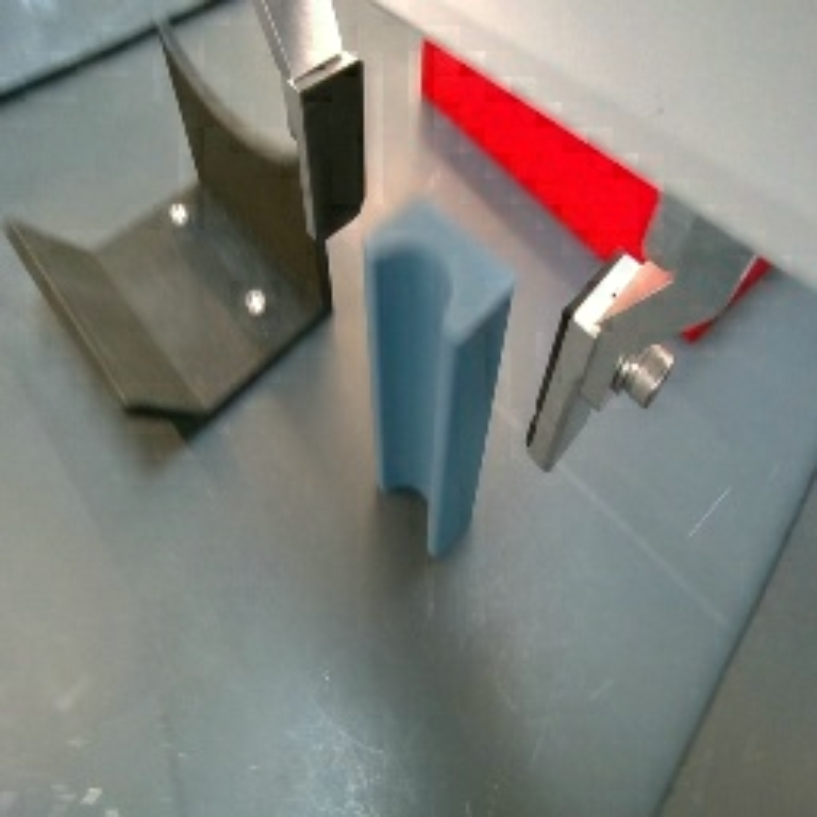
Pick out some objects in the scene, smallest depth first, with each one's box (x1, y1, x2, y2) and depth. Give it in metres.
- blue plastic block: [367, 201, 514, 555]; 0.145 m
- black metal bracket: [6, 29, 332, 418]; 0.258 m

